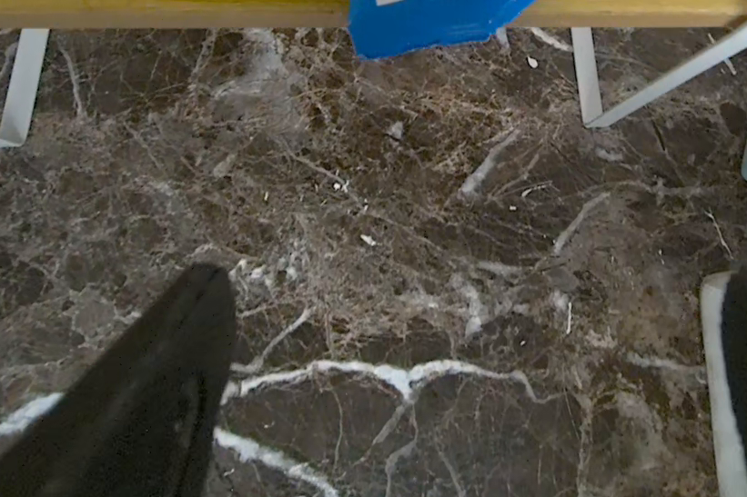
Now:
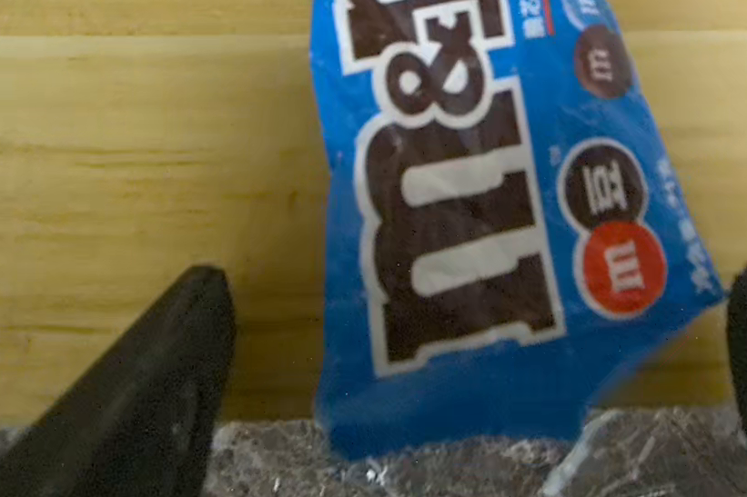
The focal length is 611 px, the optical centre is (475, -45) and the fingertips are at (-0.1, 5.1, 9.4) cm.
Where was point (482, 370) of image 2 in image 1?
[433, 1]
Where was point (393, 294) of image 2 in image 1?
out of view
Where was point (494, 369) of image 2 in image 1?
[439, 0]
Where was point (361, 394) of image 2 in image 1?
[370, 13]
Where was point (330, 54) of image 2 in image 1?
out of view
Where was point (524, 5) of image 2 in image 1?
out of view
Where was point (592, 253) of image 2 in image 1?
out of view
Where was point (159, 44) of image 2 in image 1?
out of view
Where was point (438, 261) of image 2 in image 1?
out of view
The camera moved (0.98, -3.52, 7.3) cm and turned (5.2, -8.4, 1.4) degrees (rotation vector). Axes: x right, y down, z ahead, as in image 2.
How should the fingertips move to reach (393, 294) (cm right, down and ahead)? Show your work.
Same point in image 1: out of view, so can't triangulate
Estimated depth: about 8.4 cm
Right of the camera: about -1.1 cm
Down from the camera: about 4.4 cm
Offset = (right, down, depth) - fingertips = (-1.1, 4.4, 8.4) - (-0.1, 5.1, 9.4) = (-1.0, -0.7, -1.0) cm
Between the fingers? maybe
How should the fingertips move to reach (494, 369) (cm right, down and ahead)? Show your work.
Same point in image 1: (439, 0)
Lens distortion: small
Corrected for the turn = (439, 0) rotated by (-5.2, 8.4, -1.4) degrees = (531, 56)
Disparity in y = 56 - 369 = -313 px
Pixels from centre = 56 - (-45) = 101 px
Depth = (focal length * move down - pixels from centre * move ahead) / disparity = (611 * (-3.52) - 101 * 7.3) / (-313) = (-2150.72 - 737.3) / (-313) = -2888.02 / (-313) = 9.2 cm
Right of the camera: about 0.3 cm
Down from the camera: about 5.9 cm
Offset = (right, down, depth) - fingertips = (0.3, 5.9, 9.2) - (-0.1, 5.1, 9.4) = (0.4, 0.8, -0.2) cm
Between the fingers? yes
